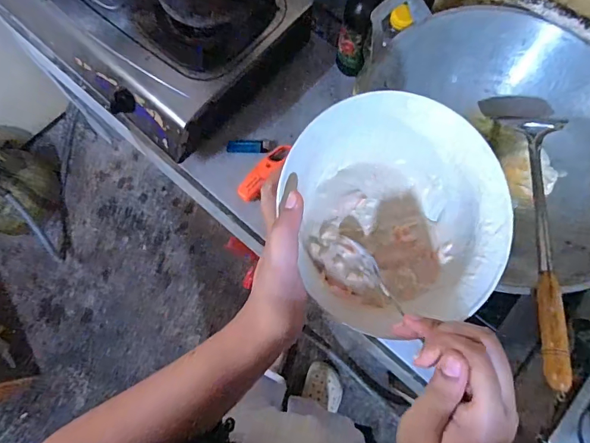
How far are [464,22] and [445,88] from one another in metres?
0.093

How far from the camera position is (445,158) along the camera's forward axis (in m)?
0.377

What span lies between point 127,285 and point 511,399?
123.0 centimetres

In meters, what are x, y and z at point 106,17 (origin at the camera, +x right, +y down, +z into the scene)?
(-0.346, -0.373, 0.745)

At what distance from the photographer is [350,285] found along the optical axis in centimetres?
33.7

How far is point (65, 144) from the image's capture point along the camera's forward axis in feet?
4.533

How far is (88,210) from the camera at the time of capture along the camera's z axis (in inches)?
53.24

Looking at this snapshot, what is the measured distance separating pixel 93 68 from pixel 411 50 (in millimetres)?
567

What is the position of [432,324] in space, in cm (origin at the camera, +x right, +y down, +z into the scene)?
(8.7, 6.5, 28.8)

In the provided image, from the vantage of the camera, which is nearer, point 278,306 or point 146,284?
point 278,306

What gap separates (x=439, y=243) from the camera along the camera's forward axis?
0.393 metres

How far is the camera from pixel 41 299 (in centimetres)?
127.4

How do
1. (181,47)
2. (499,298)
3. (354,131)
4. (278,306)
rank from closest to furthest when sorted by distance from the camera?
(278,306) → (354,131) → (499,298) → (181,47)

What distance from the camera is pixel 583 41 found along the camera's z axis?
0.602 m

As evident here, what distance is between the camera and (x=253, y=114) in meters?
0.829

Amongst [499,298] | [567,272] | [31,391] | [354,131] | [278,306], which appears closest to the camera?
[278,306]

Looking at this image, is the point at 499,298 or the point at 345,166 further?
the point at 499,298

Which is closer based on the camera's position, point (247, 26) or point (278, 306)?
point (278, 306)

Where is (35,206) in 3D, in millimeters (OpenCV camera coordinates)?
(-749, -45, 1194)

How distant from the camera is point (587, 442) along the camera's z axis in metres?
0.554

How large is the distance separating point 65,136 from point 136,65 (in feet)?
2.709

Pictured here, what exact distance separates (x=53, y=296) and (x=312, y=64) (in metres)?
1.034

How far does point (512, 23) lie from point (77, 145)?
130.4cm
